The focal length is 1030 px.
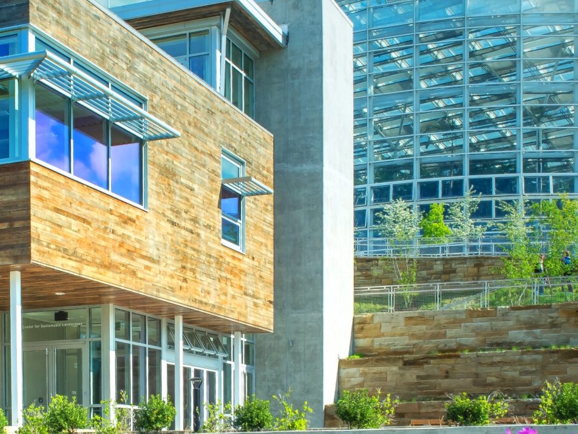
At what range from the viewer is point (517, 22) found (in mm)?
58658

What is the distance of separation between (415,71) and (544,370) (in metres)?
31.9

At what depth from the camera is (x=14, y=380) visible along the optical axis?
64.2 feet

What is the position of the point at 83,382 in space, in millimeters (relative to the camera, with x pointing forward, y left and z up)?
(23990, 4901, -3929)

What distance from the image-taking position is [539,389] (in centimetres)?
2926

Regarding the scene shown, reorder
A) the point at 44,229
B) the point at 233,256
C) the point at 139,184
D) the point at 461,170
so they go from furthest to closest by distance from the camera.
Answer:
the point at 461,170, the point at 233,256, the point at 139,184, the point at 44,229

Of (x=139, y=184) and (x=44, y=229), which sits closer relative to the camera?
(x=44, y=229)

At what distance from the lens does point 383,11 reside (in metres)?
59.5

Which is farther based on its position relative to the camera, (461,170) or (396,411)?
(461,170)

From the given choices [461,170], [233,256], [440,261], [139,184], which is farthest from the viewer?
[461,170]

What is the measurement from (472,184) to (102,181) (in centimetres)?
4326

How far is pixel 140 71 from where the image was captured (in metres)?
23.0

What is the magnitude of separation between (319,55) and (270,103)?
6.63 ft

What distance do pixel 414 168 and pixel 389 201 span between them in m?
2.36

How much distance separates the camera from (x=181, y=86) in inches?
989

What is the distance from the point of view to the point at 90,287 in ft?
70.6

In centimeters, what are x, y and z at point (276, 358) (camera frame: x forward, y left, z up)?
(3200, 40, -441)

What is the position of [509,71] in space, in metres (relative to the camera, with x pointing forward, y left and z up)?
(61.74, -12.28, 8.08)

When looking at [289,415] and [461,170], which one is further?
[461,170]

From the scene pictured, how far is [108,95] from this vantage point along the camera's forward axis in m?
20.4

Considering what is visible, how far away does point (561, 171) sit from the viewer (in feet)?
205

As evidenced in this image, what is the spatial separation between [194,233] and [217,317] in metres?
2.86

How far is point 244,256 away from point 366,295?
10.6 m
